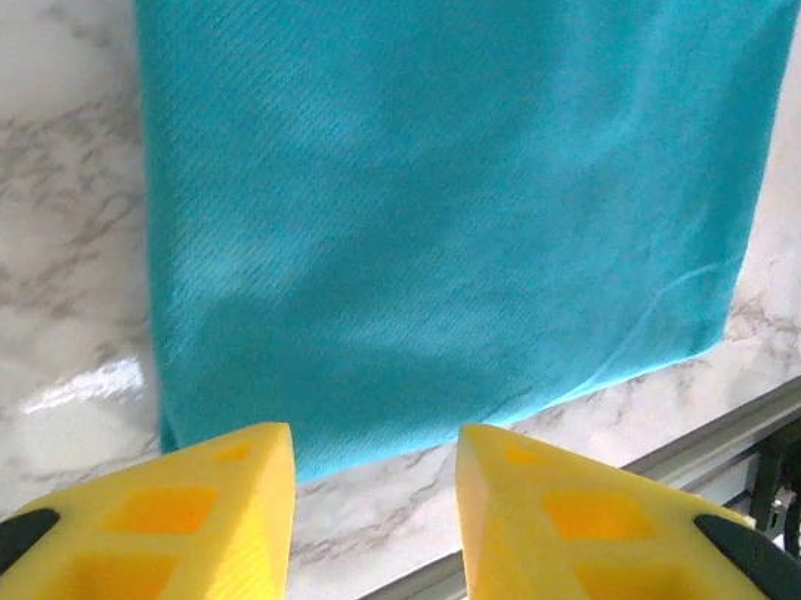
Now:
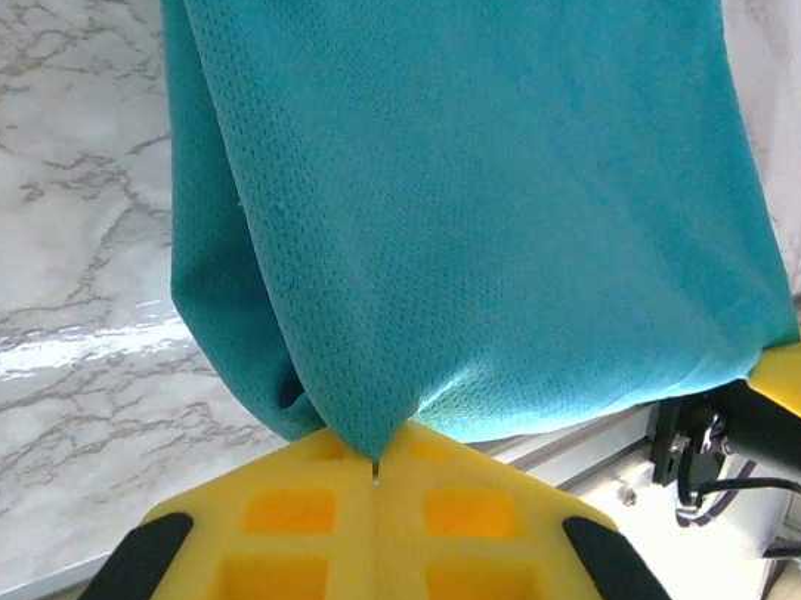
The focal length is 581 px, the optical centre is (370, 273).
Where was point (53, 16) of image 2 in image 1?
[119, 181]
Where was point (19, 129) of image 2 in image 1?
[91, 295]
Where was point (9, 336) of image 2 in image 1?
hidden
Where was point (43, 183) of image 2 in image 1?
[116, 343]
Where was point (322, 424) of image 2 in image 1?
on the gripper
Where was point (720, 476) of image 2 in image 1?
out of view
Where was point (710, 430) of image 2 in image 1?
out of view
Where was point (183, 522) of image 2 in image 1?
on the gripper
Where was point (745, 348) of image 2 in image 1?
out of view
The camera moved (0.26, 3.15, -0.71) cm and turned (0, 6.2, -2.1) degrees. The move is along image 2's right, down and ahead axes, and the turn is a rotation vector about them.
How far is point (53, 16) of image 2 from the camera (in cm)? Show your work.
Match in image 1: (119, 181)
Lens distortion: small
Without the rotation = (119, 181) rotated by (0, -6.2, 2.1) degrees = (44, 165)
Shift in y = 165 - 16 = 149 px
Pixels from centre = 165 - 273 = -108 px
Depth = (focal length · move down - pixels from centre · move ahead) / shift = (581 · 3.15 - (-108) · (-0.71)) / 149 = (1830.15 - 76.68) / 149 = 1753.47 / 149 = 11.8 cm
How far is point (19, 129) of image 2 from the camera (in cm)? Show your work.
Match in image 1: (91, 295)
Lens distortion: small
Without the rotation = (91, 295) rotated by (0, -6.2, 2.1) degrees = (8, 284)
Shift in y = 284 - 129 = 155 px
Pixels from centre = 284 - 273 = 11 px
Depth = (focal length · move down - pixels from centre · move ahead) / shift = (581 · 3.15 - 11 · (-0.71)) / 155 = (1830.15 - (-7.81)) / 155 = 1837.96 / 155 = 11.9 cm
